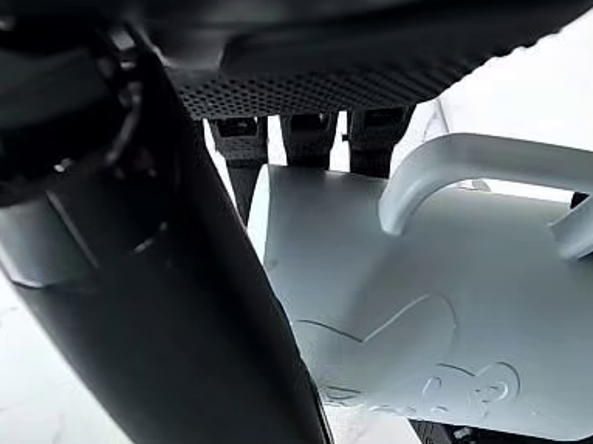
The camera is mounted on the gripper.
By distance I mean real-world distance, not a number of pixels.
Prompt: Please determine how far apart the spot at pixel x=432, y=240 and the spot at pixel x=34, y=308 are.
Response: I get 9.3 centimeters.

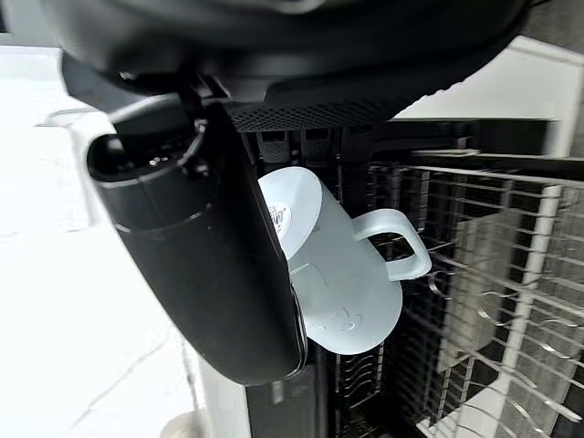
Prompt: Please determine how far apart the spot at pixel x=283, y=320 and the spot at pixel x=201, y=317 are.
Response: I get 2.3 centimeters.

